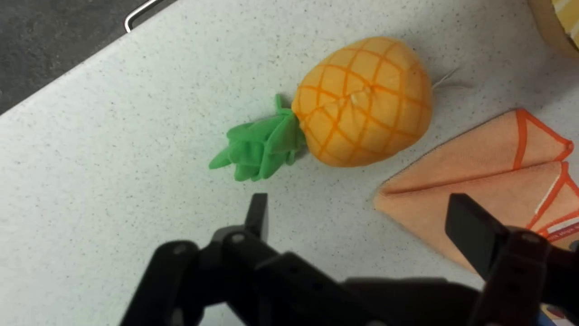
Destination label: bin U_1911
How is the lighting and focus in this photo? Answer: The lighting is fairly even and the image is clear enough to make out the main objects, though a little soft.
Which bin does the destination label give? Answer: U_1911
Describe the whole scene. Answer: A soft toy pineapple with a green top lies on a pale speckled surface. A folded orange cloth-like item with brighter orange edging sits to the right, and a yellowish object is partly visible in the top right corner. Black gripper parts reach in from the bottom, and a dark grey area shows at the top left.
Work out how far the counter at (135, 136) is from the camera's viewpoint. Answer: roughly 0.281 metres
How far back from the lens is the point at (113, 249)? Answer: roughly 0.321 metres
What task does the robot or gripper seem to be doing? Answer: Possibly reaching for a toy
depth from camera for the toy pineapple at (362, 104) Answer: roughly 0.212 metres
